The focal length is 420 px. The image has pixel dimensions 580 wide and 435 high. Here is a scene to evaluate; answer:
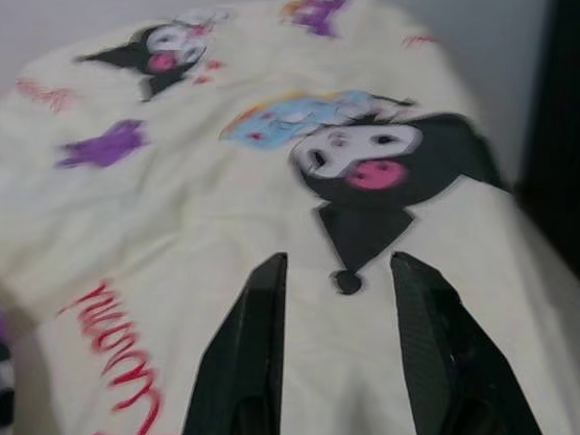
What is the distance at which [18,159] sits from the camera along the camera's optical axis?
1.492 ft

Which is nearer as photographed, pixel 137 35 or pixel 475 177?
pixel 475 177

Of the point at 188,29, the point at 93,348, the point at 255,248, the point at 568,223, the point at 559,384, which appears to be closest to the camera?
the point at 559,384

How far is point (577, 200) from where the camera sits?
2.760 ft

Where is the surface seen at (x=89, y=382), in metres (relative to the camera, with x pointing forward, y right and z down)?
(0.211, -0.099, 0.082)

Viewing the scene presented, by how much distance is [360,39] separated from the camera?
59.4 cm

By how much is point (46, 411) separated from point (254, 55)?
1.775ft

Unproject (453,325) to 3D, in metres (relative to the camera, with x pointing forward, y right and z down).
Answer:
(0.079, 0.031, 0.020)

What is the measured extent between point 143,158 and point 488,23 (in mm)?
755

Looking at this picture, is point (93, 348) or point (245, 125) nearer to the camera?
point (93, 348)

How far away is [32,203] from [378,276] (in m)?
0.305

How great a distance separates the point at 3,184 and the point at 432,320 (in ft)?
1.473

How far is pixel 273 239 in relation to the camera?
279mm

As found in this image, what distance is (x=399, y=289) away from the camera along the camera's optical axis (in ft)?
0.353

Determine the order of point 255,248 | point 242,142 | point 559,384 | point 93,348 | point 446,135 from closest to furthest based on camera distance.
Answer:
point 559,384 → point 93,348 → point 255,248 → point 446,135 → point 242,142

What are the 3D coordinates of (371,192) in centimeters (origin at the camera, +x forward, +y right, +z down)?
(30.0, 5.9, -1.8)

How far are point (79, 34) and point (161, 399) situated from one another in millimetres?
848

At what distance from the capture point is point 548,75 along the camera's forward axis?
33.00 inches

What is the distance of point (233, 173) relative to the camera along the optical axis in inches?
14.18

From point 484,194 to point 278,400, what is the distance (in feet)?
0.784

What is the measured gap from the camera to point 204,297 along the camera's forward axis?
0.247 meters

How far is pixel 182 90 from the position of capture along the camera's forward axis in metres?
0.573

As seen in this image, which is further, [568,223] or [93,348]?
[568,223]
